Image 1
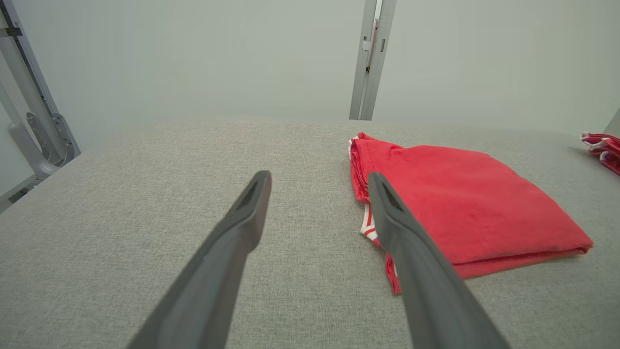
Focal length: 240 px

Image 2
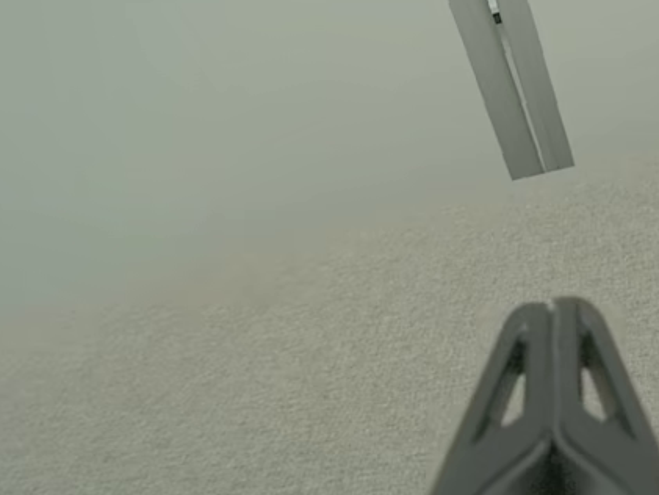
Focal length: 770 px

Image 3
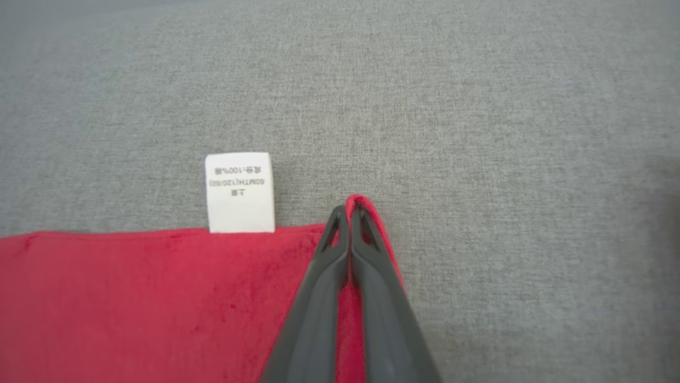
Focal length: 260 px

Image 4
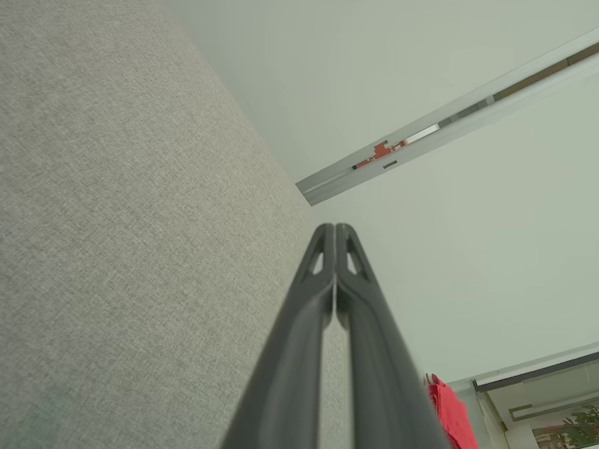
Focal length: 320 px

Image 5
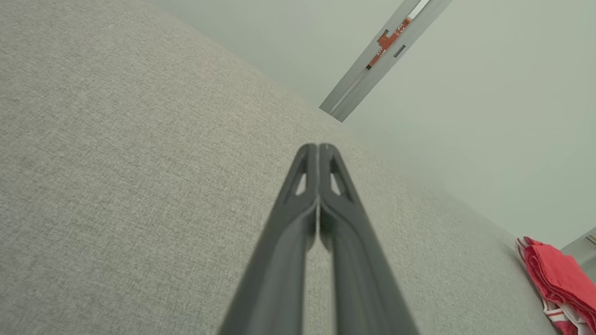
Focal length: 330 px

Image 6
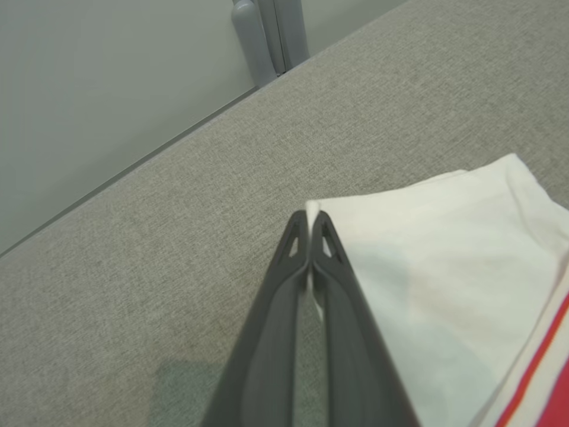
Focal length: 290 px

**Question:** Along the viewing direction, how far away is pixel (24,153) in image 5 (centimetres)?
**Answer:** 19.8 cm

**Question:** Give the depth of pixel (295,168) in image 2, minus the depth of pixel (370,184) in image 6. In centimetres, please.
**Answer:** 77.9 cm

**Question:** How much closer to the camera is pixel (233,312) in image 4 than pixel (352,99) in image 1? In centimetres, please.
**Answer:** 52.1 cm

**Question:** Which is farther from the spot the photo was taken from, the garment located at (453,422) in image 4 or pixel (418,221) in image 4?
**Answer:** pixel (418,221) in image 4

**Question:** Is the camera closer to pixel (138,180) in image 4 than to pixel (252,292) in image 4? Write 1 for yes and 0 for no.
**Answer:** 1

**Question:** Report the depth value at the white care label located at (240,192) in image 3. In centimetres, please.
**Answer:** 10.1 cm

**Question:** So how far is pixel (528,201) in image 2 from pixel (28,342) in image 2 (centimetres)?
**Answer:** 37.2 cm

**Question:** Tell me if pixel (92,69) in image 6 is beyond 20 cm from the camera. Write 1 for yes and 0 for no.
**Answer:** 1

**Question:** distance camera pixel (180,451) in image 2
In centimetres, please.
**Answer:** 38.1 cm

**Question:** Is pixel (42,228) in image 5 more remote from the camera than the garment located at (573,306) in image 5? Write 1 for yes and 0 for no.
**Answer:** 0

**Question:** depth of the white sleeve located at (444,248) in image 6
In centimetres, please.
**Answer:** 13.0 cm

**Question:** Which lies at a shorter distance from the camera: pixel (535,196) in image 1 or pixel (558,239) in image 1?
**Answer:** pixel (558,239) in image 1

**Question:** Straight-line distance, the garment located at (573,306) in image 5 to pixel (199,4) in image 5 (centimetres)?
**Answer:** 89.1 cm

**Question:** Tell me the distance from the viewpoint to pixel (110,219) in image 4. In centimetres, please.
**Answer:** 19.9 cm

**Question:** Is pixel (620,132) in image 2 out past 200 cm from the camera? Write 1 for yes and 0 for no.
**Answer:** 0

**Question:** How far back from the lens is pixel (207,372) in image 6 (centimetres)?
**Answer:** 13.8 cm

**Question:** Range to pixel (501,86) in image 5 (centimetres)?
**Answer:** 77.2 cm

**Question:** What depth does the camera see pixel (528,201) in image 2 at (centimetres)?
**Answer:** 47.1 cm

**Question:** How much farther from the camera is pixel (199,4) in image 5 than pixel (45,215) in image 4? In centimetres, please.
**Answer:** 53.5 cm

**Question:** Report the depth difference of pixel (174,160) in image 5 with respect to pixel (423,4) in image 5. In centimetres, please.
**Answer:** -42.2 cm

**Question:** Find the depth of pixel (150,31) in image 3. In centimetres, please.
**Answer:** 16.1 cm

